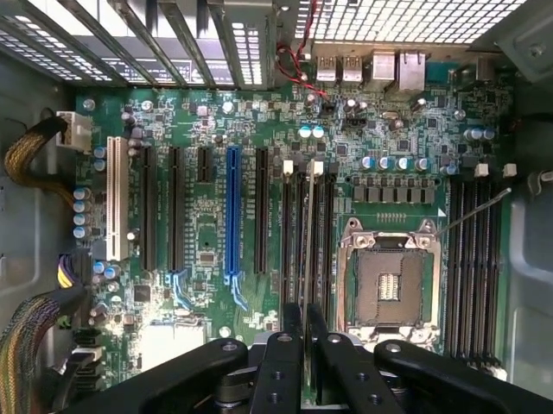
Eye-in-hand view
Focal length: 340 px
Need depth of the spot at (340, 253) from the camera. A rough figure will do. About 25cm from the camera.
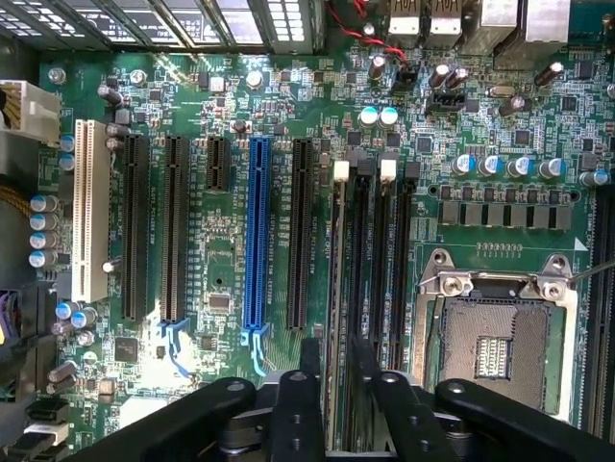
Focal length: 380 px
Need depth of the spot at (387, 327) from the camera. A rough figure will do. About 18cm from the camera.
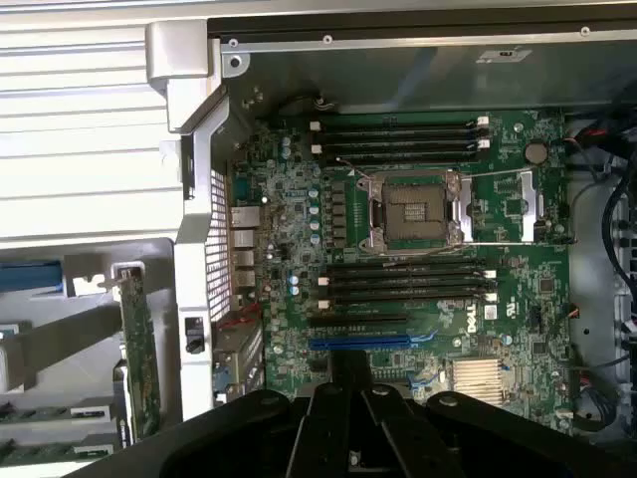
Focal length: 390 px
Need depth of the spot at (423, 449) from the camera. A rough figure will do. About 8cm from the camera.
